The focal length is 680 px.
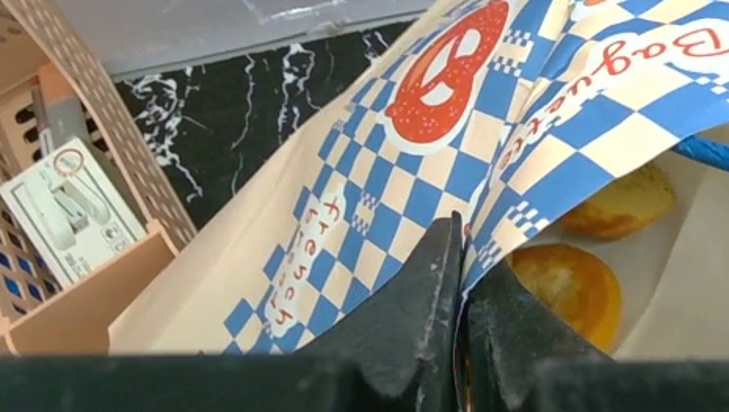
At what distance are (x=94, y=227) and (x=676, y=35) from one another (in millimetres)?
365

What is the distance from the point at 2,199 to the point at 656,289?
1.287 feet

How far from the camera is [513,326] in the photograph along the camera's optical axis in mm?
89

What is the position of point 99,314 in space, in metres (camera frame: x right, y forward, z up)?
(-0.130, 0.366, -0.053)

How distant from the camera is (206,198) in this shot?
47.3cm

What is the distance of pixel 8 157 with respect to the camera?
1.670 feet

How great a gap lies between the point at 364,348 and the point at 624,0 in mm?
97

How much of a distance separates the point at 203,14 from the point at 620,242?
35.6 centimetres

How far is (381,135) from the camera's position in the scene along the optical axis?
0.606 feet

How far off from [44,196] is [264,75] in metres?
0.170

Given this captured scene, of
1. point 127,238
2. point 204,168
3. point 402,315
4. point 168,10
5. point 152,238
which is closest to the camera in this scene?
point 402,315

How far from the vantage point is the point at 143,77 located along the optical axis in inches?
21.50

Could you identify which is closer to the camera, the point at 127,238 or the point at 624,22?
the point at 624,22

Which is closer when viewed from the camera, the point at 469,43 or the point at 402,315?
the point at 402,315

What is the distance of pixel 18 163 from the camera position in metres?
0.520

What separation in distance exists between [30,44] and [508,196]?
0.504 meters

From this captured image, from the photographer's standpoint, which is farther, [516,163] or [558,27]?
[558,27]

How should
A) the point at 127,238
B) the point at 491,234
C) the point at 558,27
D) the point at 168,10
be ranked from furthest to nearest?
1. the point at 168,10
2. the point at 127,238
3. the point at 558,27
4. the point at 491,234

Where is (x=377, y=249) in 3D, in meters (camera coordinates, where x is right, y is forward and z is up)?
(0.004, 0.170, -0.011)

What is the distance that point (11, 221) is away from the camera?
1.456 ft

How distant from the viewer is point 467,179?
0.496ft

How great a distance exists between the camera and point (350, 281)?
0.579 feet

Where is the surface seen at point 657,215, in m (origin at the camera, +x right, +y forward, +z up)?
(0.159, 0.350, -0.006)
